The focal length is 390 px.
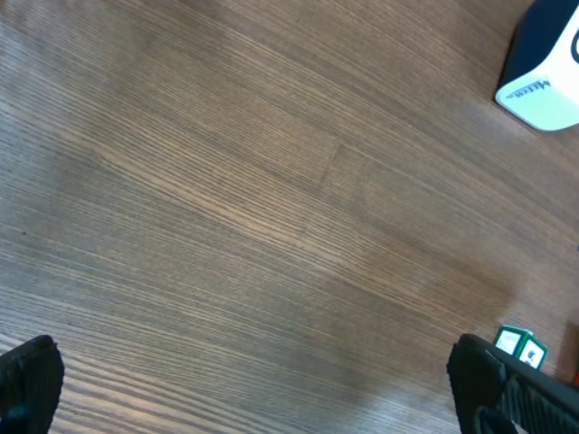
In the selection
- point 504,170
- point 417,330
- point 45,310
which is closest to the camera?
point 45,310

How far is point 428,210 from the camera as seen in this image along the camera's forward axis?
36.4 centimetres

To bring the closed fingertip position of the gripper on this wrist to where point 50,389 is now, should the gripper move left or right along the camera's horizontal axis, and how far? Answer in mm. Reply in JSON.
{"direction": "left", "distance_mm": 47}

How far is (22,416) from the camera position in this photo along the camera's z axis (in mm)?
78

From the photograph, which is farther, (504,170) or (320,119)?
(504,170)

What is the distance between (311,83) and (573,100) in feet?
0.784

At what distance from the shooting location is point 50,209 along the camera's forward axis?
24.0 cm

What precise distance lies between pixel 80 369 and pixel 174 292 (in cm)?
7.7

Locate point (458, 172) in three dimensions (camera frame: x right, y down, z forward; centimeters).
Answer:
(15.8, -4.1, 38.0)

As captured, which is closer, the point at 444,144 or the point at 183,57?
the point at 183,57

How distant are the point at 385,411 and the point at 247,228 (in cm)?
19.8

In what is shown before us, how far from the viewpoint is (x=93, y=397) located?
246 millimetres

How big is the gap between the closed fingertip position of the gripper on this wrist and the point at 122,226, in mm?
196

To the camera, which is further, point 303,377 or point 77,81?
point 303,377

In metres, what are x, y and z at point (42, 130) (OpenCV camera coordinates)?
(-0.159, -0.056, 0.240)

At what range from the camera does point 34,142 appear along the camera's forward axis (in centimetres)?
23.8

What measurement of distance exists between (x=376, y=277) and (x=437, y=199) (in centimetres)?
9.6

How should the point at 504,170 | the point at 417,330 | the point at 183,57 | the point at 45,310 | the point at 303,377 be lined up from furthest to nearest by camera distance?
the point at 504,170 → the point at 417,330 → the point at 303,377 → the point at 183,57 → the point at 45,310

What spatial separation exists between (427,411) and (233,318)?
0.203 meters

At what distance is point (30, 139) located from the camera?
237 mm

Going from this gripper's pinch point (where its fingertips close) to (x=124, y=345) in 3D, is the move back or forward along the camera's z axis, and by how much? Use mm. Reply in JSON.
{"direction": "forward", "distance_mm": 160}

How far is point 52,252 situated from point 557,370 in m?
0.488

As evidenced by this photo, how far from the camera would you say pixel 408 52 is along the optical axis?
1.187 feet

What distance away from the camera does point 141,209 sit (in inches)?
10.35

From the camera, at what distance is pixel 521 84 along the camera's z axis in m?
0.370

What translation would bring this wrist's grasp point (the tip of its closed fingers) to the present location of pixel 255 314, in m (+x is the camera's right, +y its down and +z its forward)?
(-0.018, 0.039, 0.199)

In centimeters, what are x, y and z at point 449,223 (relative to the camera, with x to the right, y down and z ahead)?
(14.6, 0.6, 37.3)
